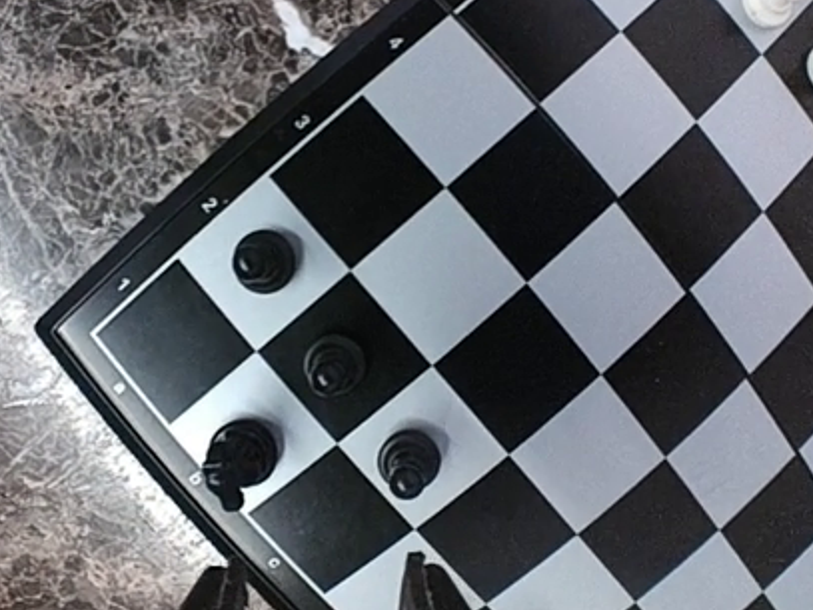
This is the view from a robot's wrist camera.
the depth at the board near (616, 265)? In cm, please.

16

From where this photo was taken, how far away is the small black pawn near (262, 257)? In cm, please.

17

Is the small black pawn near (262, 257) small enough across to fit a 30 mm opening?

yes

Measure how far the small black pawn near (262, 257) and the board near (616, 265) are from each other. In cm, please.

9

